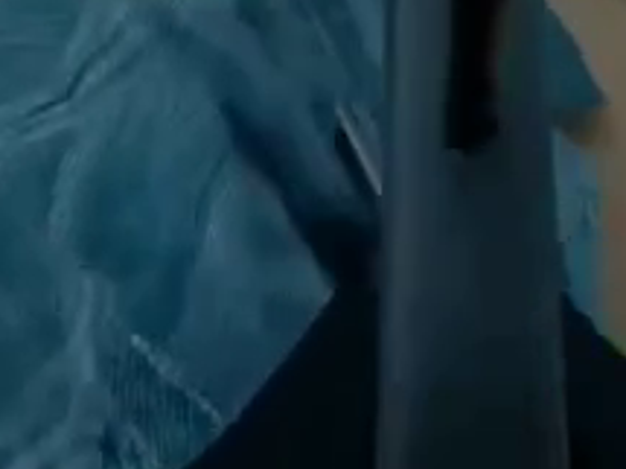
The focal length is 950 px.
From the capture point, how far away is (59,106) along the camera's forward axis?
415 mm

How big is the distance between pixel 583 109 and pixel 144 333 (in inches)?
8.45

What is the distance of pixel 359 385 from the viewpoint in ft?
0.258

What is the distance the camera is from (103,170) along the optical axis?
1.217 ft

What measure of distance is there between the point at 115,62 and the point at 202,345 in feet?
0.449

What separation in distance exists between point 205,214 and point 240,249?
0.071 ft

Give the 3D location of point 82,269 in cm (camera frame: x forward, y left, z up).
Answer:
(35.1, 8.4, -1.2)

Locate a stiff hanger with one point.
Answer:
(467, 74)

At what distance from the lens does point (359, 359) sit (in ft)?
0.275

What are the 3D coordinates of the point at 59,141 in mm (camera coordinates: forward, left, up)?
(391, 105, 39)

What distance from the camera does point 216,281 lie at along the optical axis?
1.124ft

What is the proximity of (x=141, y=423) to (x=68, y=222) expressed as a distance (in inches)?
3.25

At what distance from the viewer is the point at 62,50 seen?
47.3 cm

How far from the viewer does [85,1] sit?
49.2cm

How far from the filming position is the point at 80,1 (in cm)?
49.4
